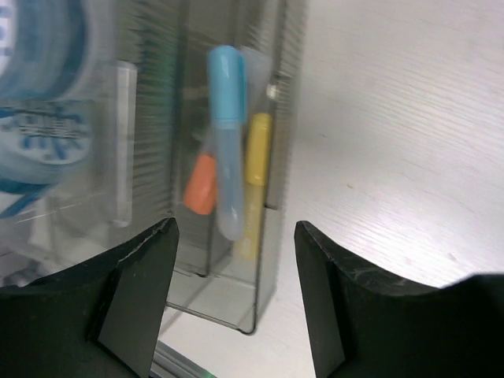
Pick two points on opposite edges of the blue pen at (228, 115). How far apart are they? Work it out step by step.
True size ≈ 12.4 cm
Edges: (225, 45), (236, 240)
Apparent size = sqrt((236 - 225)^2 + (240 - 45)^2) = 195 px
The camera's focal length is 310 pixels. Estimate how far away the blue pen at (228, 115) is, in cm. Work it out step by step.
Distance = focal length * true size / apparent size = 310 * 12.4 / 195 = 19.7 cm
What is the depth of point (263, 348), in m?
0.32
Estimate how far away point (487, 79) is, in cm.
20.8
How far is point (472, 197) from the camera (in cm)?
22.6
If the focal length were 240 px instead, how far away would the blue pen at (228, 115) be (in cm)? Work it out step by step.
Distance = focal length * true size / apparent size = 240 * 12.4 / 195 = 15.3 cm
